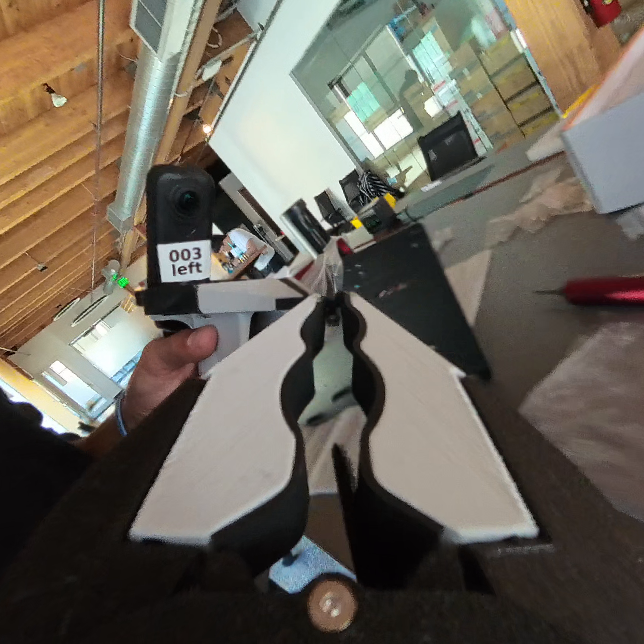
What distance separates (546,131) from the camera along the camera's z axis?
70.0 centimetres

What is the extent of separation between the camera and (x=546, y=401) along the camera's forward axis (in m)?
0.25

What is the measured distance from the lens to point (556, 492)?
0.07 m

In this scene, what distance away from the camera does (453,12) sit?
4063 millimetres

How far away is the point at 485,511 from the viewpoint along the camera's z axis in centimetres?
6.4

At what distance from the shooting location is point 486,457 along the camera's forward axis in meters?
0.07

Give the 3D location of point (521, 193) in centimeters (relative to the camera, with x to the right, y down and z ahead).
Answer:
(27.0, -16.8, 55.7)

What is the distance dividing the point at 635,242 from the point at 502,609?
0.36 meters

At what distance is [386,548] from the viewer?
0.07 m

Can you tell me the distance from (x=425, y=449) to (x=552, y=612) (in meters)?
0.03

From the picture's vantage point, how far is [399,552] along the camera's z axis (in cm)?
7.0

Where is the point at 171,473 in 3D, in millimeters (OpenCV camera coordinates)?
(-26, 27, 73)

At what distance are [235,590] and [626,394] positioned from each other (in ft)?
0.79

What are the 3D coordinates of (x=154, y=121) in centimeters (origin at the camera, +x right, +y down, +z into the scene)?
(-181.0, -215.0, 474.4)

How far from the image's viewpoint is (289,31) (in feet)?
16.70
